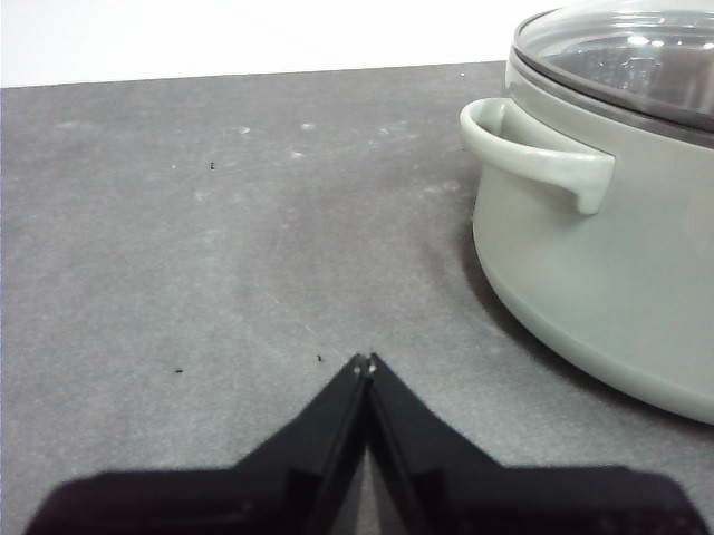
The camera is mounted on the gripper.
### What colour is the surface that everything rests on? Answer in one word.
Grey

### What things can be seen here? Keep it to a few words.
A lidded pot, a tabletop, black gripper fingers.

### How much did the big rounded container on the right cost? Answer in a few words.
Can't tell from the photo.

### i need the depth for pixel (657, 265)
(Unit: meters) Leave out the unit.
0.189

